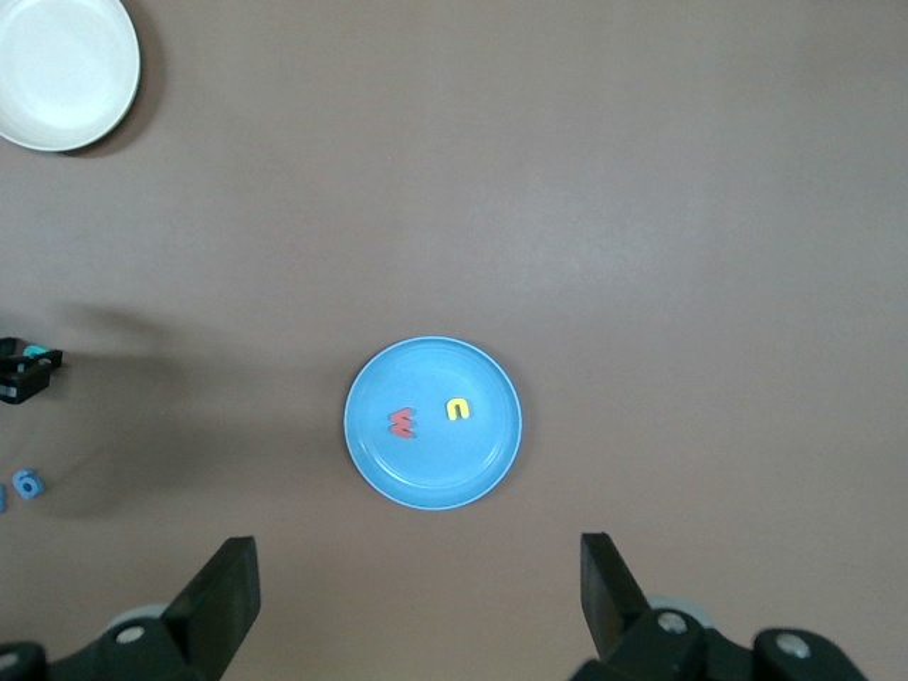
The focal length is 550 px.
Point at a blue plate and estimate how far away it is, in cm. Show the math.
Location: (433, 422)
Endpoints: (345, 422), (521, 422)
Apparent size = 521 - 345 = 176 px
Actual size ≈ 19.7 cm
Distance = focal length × actual size / apparent size = 550 × 19.7 / 176 = 61.6 cm
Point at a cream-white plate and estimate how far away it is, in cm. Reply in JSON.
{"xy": [67, 50], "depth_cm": 59.9}
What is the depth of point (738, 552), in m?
0.641
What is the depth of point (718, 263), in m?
0.612
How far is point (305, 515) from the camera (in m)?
0.649
